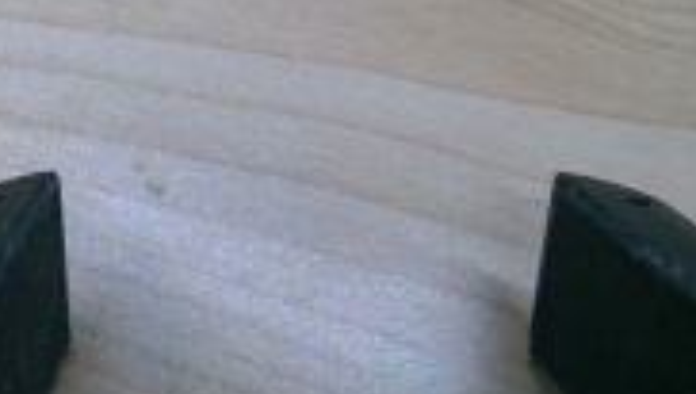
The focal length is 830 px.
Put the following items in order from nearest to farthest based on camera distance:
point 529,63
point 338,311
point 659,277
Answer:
point 659,277 < point 338,311 < point 529,63

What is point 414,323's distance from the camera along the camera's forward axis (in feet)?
0.369

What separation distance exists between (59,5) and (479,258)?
0.255 feet

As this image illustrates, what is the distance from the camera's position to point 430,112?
12.9 cm

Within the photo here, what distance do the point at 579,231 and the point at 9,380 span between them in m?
0.058

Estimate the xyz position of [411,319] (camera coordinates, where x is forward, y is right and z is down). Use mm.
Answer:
(113, 8, 16)

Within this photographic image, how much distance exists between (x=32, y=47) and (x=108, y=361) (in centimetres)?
5.4

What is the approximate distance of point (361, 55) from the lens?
0.436ft

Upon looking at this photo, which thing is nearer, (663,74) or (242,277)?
(242,277)

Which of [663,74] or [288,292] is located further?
[663,74]

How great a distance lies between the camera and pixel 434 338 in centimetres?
11.2

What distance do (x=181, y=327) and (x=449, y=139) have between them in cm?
4.8

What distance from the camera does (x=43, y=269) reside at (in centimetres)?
8.4

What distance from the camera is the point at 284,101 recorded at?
12.7 centimetres

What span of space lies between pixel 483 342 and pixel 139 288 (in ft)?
0.152

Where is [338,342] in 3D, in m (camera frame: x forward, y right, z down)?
(0.110, -0.002, 0.019)

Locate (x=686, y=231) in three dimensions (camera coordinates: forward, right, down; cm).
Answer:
(8.4, 3.2, 0.3)

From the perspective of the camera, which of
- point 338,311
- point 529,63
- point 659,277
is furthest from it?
point 529,63

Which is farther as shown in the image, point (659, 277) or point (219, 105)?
point (219, 105)

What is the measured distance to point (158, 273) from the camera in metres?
0.112

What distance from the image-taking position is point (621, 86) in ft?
0.442

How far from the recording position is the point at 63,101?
0.405 ft
